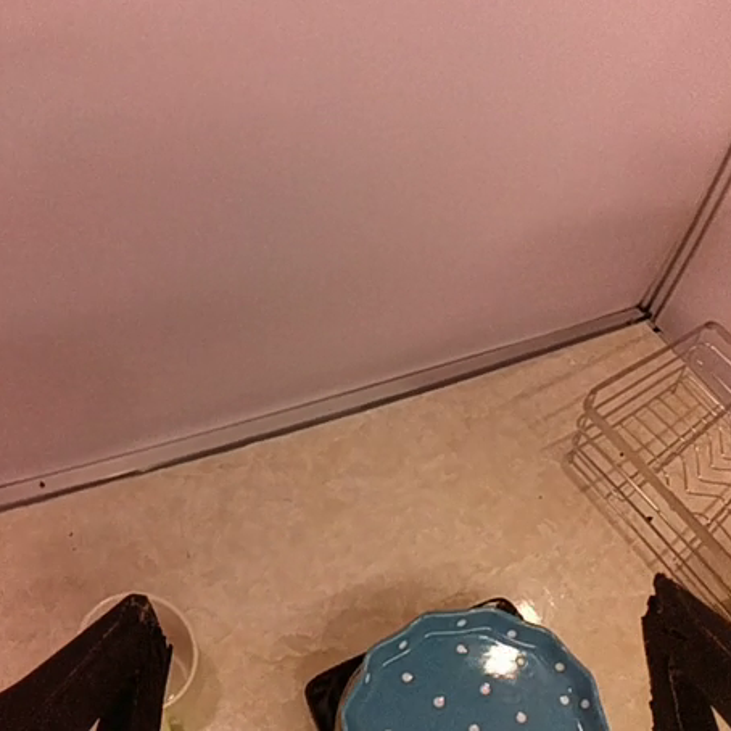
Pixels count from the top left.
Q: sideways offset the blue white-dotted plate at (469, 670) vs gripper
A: Roughly 5.5 cm to the right for the blue white-dotted plate at (469, 670).
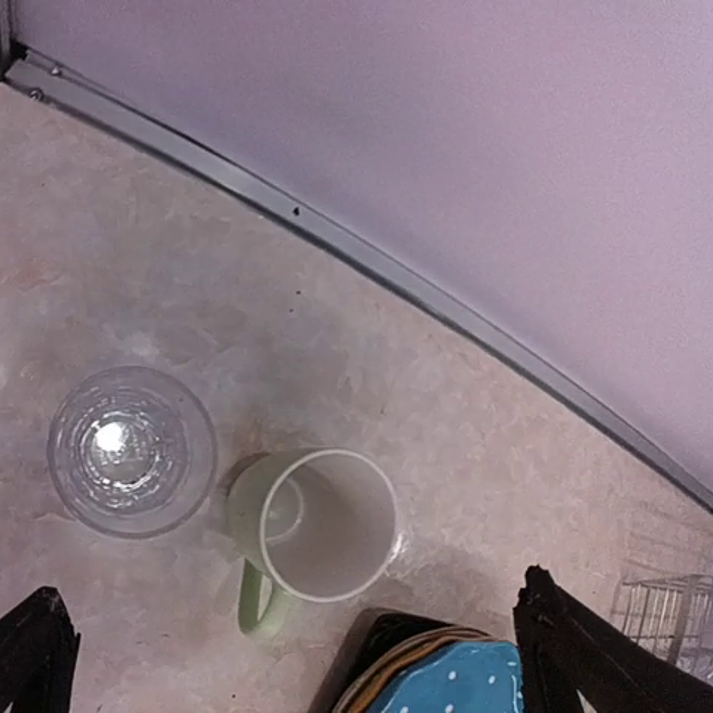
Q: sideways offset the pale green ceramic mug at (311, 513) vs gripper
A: Roughly 1.8 cm to the right for the pale green ceramic mug at (311, 513).
